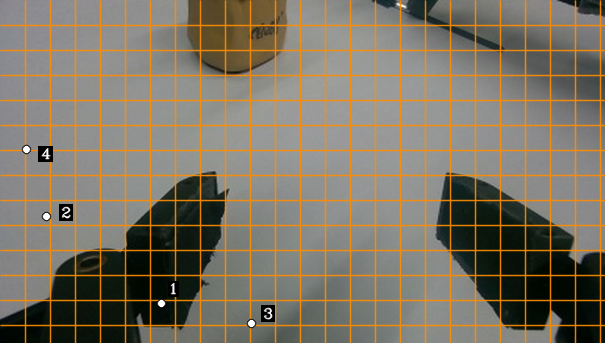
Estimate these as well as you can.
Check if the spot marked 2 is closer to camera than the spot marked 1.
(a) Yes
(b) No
b
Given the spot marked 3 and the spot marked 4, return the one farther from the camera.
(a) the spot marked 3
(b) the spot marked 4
b
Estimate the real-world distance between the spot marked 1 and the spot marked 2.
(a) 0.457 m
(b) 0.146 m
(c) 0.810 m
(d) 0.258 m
b
